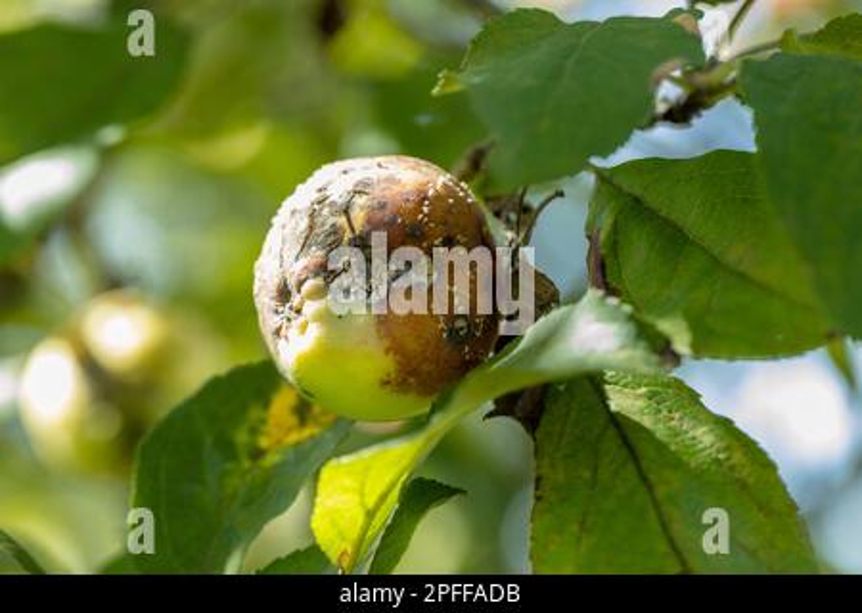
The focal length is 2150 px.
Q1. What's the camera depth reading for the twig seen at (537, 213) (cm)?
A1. 50.7 cm

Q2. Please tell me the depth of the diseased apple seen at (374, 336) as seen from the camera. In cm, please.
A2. 46.8 cm

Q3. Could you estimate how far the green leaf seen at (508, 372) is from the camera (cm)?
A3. 42.4 cm

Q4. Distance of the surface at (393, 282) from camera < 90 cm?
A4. yes

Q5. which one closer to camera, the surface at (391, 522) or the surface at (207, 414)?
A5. the surface at (391, 522)

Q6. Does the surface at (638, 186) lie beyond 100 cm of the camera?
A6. no

